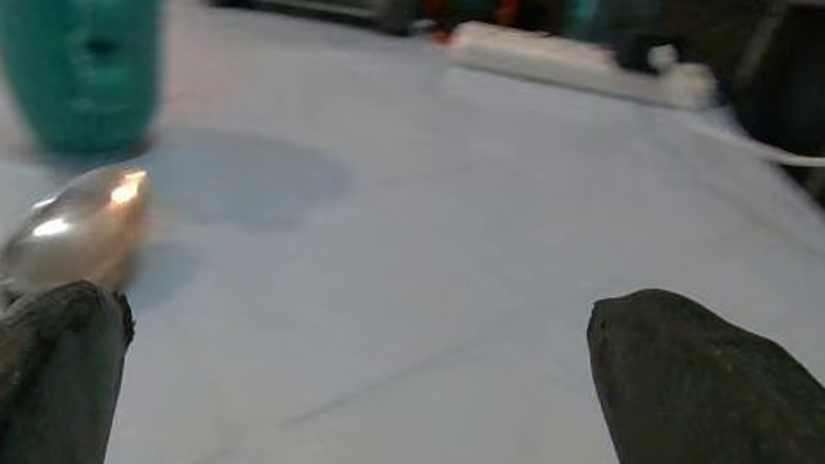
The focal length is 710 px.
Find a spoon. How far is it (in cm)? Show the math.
Location: (77, 226)
Endpoints: (0, 247), (147, 223)
Size in pixels = sqrt((147 - 0)^2 + (247 - 223)^2) = 149 px
True size ≈ 4.3 cm
Depth = focal length * true size / size in pixels = 710 * 4.3 / 149 = 20.5 cm
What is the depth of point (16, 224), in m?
0.240
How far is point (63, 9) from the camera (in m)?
0.258
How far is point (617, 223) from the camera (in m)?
0.311
